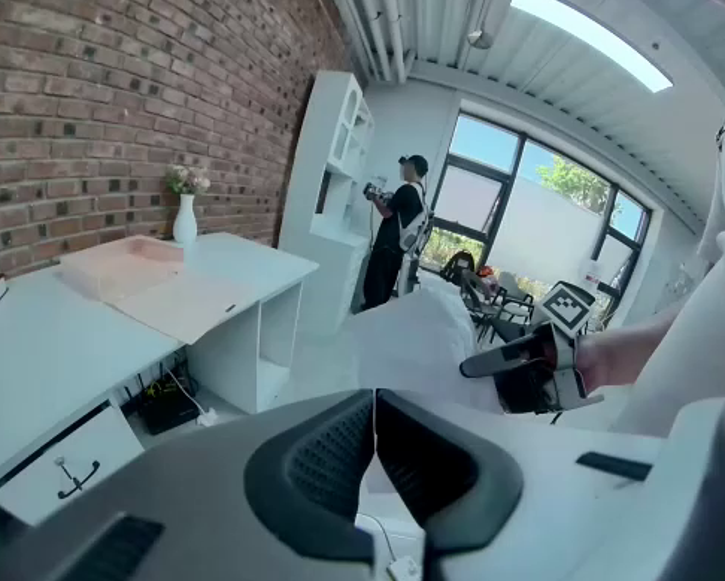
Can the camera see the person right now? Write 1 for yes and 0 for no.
1
